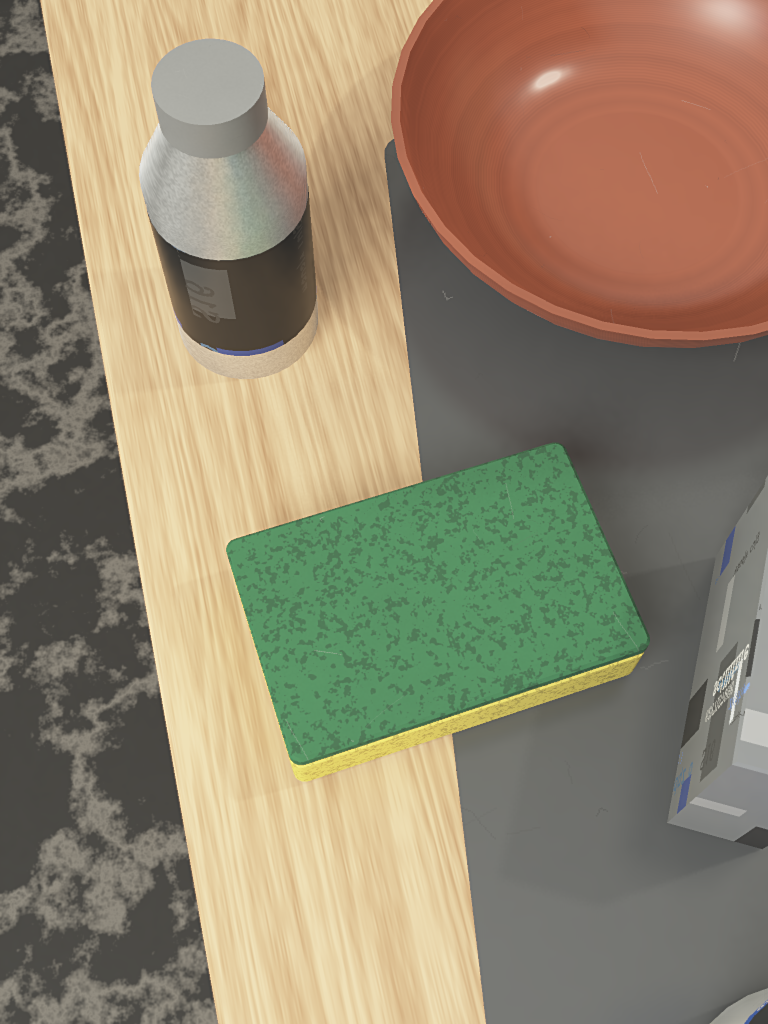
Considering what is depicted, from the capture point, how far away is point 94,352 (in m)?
1.493

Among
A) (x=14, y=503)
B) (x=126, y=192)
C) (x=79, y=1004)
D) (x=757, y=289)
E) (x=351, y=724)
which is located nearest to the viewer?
(x=351, y=724)

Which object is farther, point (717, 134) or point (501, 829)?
point (717, 134)

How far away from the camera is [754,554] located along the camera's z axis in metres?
0.332

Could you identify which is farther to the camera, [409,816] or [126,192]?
[126,192]

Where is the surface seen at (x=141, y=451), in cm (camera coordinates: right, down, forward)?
(-8.0, -2.0, 41.1)

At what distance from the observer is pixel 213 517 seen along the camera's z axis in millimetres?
402

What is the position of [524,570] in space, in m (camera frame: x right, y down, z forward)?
(0.041, 0.017, 0.364)

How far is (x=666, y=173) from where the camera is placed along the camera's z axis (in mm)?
454

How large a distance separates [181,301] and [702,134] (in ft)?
0.684

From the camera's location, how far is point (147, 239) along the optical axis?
447 mm

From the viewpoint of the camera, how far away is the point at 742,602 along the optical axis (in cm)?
33.2

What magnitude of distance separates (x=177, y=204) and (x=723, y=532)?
0.198m

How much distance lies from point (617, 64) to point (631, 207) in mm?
64

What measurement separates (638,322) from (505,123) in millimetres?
99

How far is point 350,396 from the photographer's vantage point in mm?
420

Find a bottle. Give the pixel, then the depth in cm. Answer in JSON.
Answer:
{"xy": [229, 212], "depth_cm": 34.7}

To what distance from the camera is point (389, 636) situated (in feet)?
1.167
